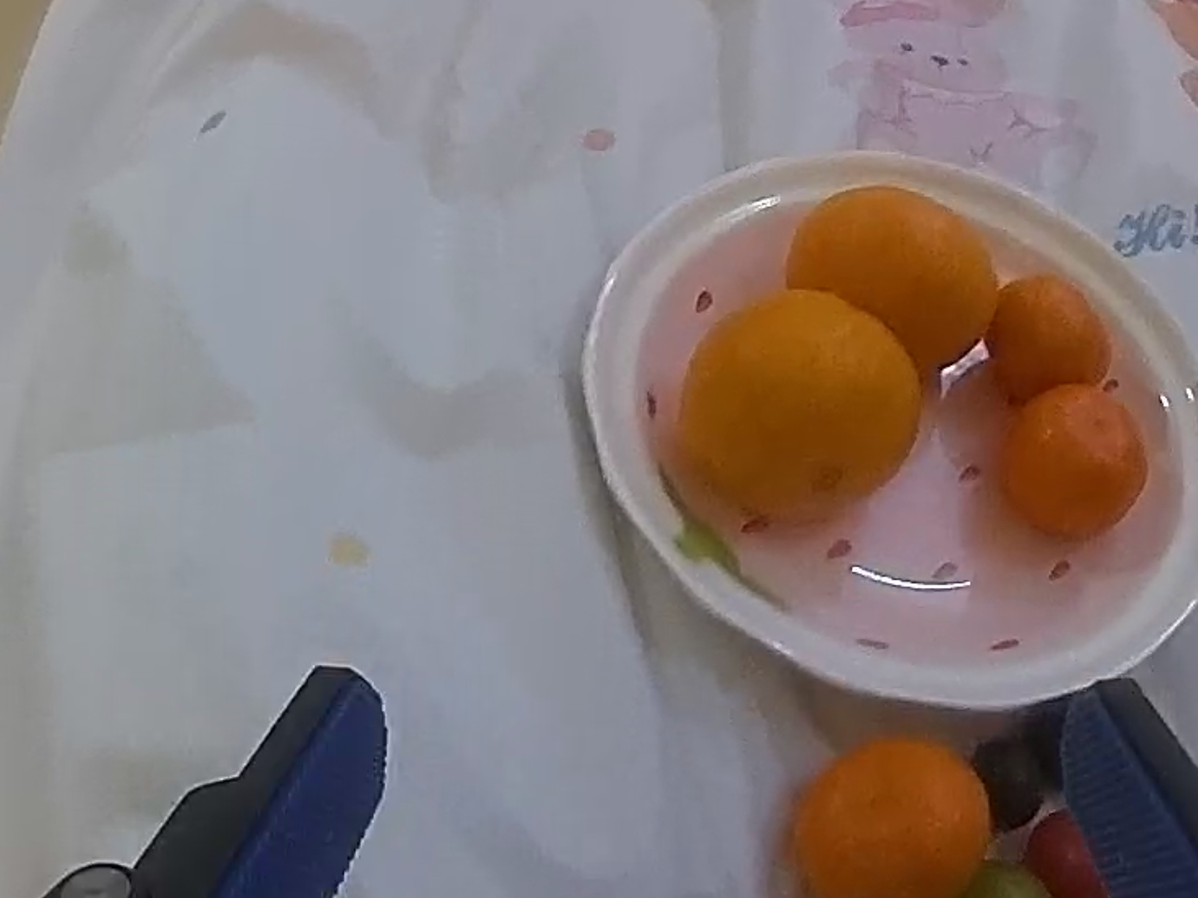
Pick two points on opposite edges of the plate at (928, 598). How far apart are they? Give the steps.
Real size ≈ 19.8 cm
Edge pixels: (621, 253), (1196, 601)
Size in pixels = sqrt((1196 - 621)^2 + (601 - 253)^2) = 672 px
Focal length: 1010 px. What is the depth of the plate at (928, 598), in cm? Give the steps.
Depth = focal length * real size / size in pixels = 1010 * 19.8 / 672 = 29.8 cm
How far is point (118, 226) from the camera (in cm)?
28.9
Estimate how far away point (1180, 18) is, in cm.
44.2
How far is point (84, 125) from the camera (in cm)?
30.7
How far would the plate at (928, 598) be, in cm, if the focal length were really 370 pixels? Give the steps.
Depth = focal length * real size / size in pixels = 370 * 19.8 / 672 = 10.9 cm
